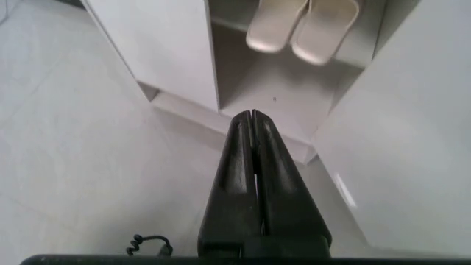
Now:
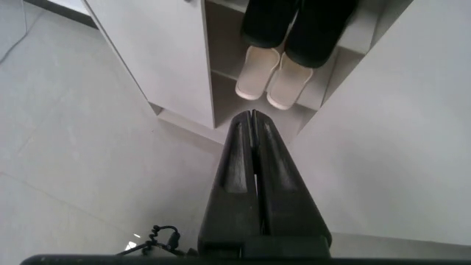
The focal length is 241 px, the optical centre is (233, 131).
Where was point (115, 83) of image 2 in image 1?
[102, 69]
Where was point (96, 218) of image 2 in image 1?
[68, 229]
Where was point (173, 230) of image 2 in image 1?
[163, 242]
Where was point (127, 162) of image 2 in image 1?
[112, 158]
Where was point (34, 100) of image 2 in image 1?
[9, 90]
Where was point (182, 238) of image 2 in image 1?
[175, 251]
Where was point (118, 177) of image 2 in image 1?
[99, 176]
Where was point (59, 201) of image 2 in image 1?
[24, 208]
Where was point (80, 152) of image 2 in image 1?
[56, 148]
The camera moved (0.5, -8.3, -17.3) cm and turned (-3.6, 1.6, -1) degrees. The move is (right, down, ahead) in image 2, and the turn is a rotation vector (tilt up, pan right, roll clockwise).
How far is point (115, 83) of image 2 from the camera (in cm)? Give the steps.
Match in image 1: (102, 69)
Lens distortion: small
With the camera's turn undone = (102, 69) rotated by (3.6, -1.6, 1) degrees = (92, 49)
Parallax in y = 49 - 83 = -34 px
Pixels from centre = 49 - 131 = -82 px
Depth = (focal length · move down - pixels from centre · move ahead) / parallax = (241 · (-8.3) - (-82) · (-17.3)) / (-34) = (-2000.3 - 1418.6) / (-34) = -3418.9 / (-34) = 100.6 cm
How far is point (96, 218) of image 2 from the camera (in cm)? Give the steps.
Match in image 1: (68, 229)
Lens distortion: small
With the camera's turn undone = (68, 229) rotated by (3.6, -1.6, 1) degrees = (60, 211)
Parallax in x = 60 - 96 = -36 px
Pixels from centre = 60 - 233 = -173 px
Depth = (focal length · move right - pixels from centre · move ahead) / parallax = (241 · 0.5 - (-173) · (-17.3)) / (-36) = (120.5 - 2992.9) / (-36) = -2872.4 / (-36) = 79.8 cm
